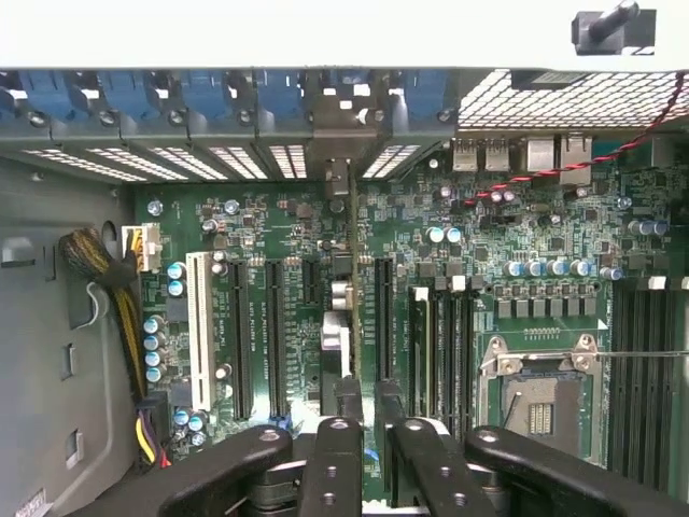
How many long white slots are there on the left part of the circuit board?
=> Just one
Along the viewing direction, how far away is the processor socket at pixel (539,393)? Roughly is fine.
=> The depth is 10 in.
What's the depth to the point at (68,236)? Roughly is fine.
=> Somewhere near 7 in.
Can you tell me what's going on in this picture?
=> A black robotic gripper is reaching into an open computer case, over a green motherboard with slots, connectors and a processor socket.
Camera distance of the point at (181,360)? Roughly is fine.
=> Roughly 9 in.
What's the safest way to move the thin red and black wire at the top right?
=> Lift it gently, without tugging
